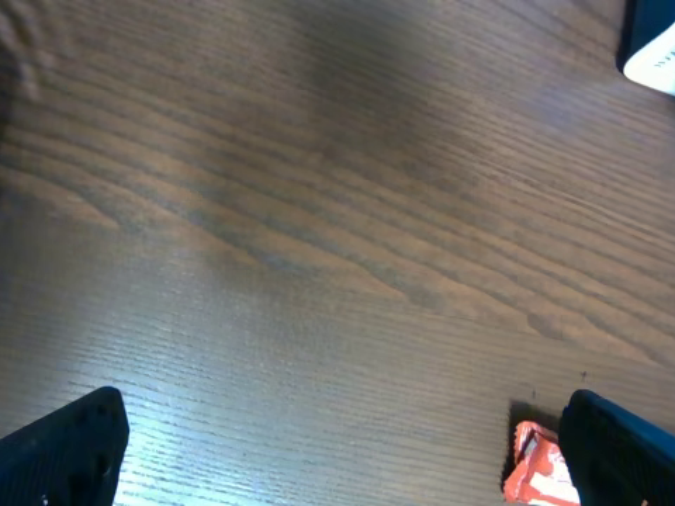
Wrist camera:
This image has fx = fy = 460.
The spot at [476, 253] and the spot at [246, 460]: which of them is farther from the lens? The spot at [476, 253].
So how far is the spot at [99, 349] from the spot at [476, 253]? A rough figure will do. Approx. 22 cm.
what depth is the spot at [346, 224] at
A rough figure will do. Approx. 26 cm.
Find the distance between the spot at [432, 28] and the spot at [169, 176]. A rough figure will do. Approx. 18 cm.
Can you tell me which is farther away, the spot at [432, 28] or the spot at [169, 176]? The spot at [432, 28].
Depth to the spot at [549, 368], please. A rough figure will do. Approx. 28 cm.
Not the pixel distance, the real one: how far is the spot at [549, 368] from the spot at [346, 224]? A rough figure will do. Approx. 16 cm.
